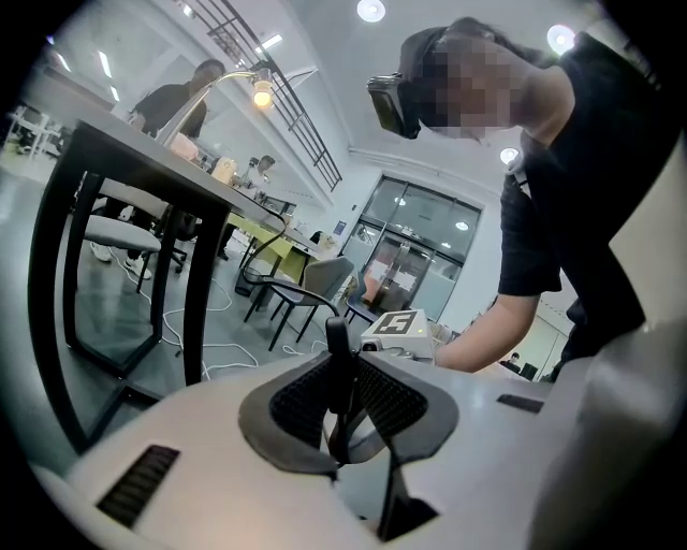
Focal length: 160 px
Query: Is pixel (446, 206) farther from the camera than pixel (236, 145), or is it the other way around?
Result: Pixel (446, 206) lies farther out.
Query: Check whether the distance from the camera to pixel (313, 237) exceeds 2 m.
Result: Yes.
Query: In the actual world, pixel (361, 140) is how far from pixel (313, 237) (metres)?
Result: That's roughly 3.8 m.
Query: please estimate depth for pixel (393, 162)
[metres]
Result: About 4.5 m from the camera.
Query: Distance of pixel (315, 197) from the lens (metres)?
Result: Estimated at 4.6 m.
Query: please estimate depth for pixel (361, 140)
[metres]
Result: It's 4.6 m away.
